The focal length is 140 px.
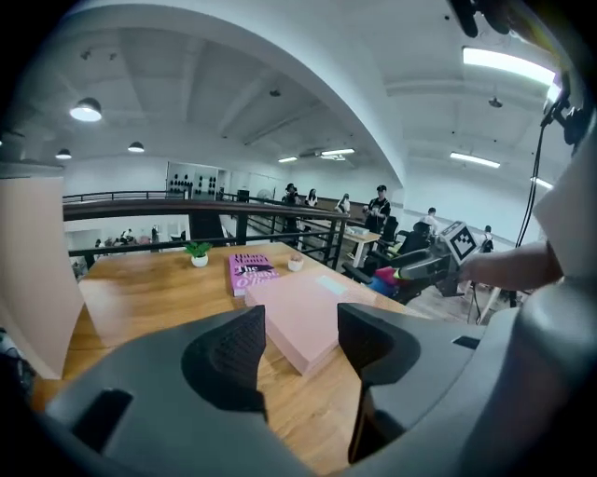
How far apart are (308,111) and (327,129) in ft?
3.04

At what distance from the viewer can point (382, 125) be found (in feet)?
5.59

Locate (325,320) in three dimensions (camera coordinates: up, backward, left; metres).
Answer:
(-0.182, -0.274, -0.055)

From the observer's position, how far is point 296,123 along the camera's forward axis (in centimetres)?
346.2

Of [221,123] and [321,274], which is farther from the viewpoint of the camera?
[221,123]

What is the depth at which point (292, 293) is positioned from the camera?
35.5 centimetres

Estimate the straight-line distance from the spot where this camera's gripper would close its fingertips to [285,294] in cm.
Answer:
25.4

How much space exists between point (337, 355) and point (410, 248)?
5.602 ft

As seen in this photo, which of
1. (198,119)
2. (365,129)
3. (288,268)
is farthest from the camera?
(198,119)

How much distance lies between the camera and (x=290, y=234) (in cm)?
116.3

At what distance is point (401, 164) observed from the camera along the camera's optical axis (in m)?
2.89

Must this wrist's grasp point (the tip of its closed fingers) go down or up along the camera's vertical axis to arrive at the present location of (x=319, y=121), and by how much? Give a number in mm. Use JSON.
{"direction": "up", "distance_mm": 3160}

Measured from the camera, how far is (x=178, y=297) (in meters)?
0.30

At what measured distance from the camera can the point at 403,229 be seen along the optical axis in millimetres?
4006

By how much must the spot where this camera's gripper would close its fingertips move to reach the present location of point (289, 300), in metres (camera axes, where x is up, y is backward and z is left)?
(-0.102, -0.213, 0.031)

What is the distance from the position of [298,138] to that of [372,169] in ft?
9.34

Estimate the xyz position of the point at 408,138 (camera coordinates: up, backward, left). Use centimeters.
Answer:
(258.6, -270.6, -286.0)

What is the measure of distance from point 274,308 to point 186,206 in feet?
2.22

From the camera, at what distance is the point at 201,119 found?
339.9 cm

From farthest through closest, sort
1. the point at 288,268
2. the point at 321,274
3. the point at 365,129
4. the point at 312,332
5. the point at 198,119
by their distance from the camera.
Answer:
the point at 198,119, the point at 365,129, the point at 288,268, the point at 321,274, the point at 312,332

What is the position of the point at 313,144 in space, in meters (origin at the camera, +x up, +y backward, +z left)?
(3.447, -4.744, -0.549)

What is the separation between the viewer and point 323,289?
393 millimetres

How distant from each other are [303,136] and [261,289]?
17.147 feet

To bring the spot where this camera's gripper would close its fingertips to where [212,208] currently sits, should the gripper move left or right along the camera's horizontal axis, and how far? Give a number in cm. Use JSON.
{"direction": "left", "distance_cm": 47.8}

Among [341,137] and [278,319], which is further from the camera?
[341,137]

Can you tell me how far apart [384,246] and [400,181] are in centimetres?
257.0

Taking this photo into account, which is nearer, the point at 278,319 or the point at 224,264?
the point at 278,319
